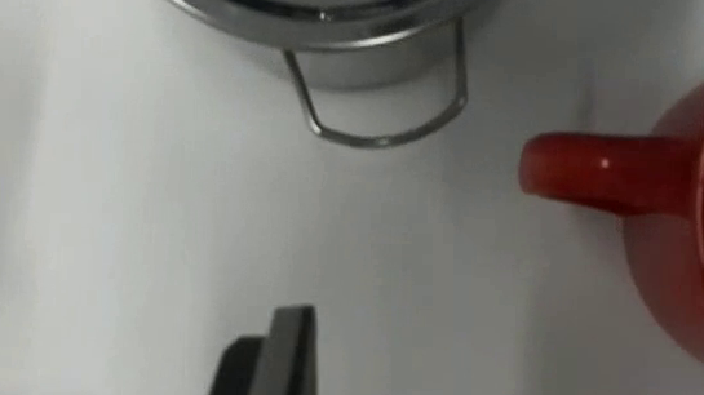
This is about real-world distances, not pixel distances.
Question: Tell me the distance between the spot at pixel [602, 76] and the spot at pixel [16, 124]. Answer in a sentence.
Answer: Between the spot at pixel [602, 76] and the spot at pixel [16, 124], the distance is 15.2 centimeters.

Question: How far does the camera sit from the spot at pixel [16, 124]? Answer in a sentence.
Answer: By my estimate, the spot at pixel [16, 124] is 25.2 centimeters from the camera.

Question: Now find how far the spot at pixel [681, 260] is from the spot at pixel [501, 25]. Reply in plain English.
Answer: Straight-line distance, the spot at pixel [501, 25] to the spot at pixel [681, 260]: 9.7 centimeters.

